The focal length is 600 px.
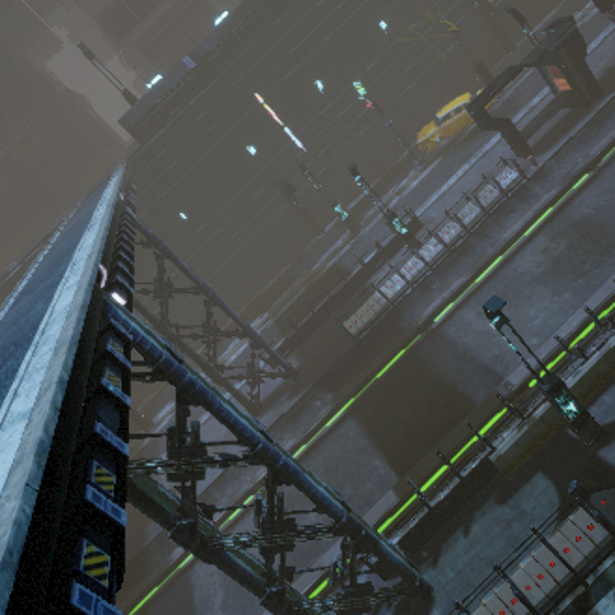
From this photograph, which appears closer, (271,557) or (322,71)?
(271,557)

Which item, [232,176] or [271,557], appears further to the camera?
[232,176]

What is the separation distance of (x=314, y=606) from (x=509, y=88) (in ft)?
104

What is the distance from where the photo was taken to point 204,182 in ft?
124

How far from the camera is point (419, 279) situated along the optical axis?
27412 millimetres

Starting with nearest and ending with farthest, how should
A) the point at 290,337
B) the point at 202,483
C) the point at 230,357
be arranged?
the point at 202,483 < the point at 290,337 < the point at 230,357

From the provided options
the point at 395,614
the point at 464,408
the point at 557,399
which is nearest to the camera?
the point at 557,399

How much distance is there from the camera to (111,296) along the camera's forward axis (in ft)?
40.7

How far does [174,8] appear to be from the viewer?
47536mm

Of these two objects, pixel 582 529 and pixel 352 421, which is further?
pixel 352 421

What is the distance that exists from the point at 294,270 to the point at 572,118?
1849cm

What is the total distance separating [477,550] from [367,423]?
901 cm

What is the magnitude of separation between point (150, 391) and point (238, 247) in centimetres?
1159

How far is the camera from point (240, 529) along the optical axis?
25.6 metres

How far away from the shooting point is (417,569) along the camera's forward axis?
16.8 m

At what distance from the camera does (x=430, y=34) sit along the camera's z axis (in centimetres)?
3857

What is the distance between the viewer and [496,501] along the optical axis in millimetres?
16692

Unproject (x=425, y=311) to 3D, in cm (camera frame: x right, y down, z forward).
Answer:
(507, 9, 2609)

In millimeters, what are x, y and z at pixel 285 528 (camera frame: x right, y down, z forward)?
(-542, 5093, 14254)

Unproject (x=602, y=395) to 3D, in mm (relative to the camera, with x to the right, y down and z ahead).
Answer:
(8047, 2351, 16692)

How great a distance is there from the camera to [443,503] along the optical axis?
17114 millimetres

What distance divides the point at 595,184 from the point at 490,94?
238 inches

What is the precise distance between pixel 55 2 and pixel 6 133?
38.8 feet
